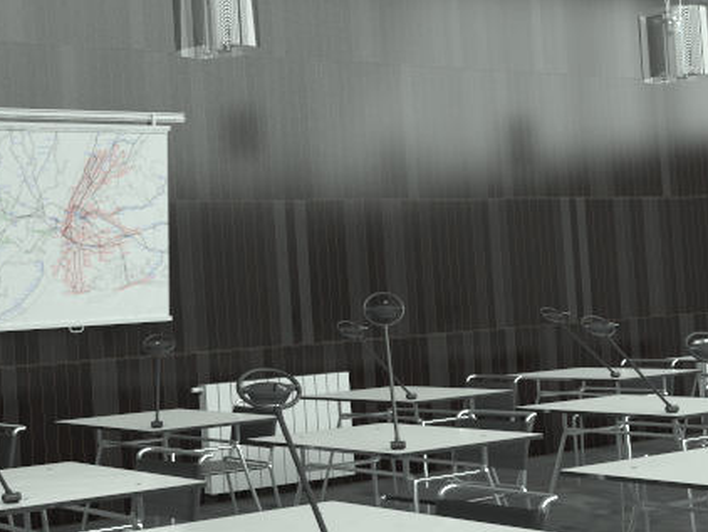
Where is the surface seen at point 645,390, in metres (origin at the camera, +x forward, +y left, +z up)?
(8.61, -1.64, -0.70)

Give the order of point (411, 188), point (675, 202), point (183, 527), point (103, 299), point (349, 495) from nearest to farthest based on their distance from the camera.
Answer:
point (183, 527)
point (103, 299)
point (349, 495)
point (411, 188)
point (675, 202)

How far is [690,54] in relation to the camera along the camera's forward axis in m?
7.96

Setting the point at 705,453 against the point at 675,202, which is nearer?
the point at 705,453

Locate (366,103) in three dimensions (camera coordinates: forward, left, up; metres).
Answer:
(9.44, -0.08, 1.03)

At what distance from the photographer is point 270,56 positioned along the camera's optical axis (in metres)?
9.01

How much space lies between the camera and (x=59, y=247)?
25.9ft

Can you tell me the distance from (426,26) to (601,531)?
12.8ft

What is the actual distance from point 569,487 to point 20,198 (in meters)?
3.53

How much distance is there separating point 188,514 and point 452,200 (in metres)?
5.27

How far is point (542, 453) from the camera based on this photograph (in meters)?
10.2

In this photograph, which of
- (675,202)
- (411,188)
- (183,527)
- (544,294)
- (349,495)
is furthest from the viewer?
(675,202)

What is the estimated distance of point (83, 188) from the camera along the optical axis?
26.2 ft

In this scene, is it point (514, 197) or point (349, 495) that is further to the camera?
point (514, 197)

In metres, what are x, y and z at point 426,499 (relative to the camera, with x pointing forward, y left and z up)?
(5.66, -0.27, -0.88)

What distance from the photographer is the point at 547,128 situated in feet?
34.3

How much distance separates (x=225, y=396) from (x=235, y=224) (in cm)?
102

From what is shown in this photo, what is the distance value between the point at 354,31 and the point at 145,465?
491cm

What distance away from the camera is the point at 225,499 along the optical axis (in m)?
8.64

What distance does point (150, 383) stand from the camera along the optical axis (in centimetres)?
834

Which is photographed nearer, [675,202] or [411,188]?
[411,188]

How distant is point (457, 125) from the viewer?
32.5 ft

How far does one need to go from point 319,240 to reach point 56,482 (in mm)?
4636
